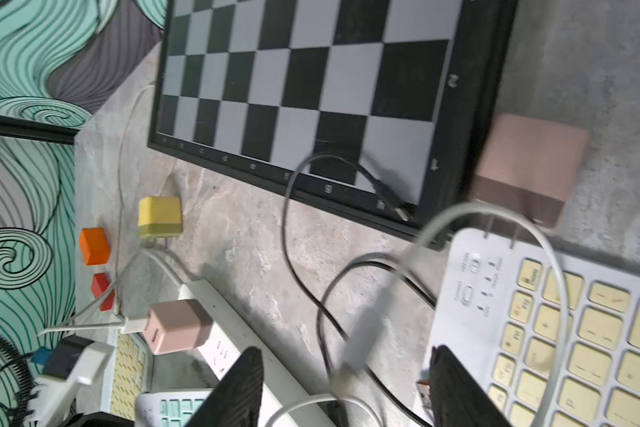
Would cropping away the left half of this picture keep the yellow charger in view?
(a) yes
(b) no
b
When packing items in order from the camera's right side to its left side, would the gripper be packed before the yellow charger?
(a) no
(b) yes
b
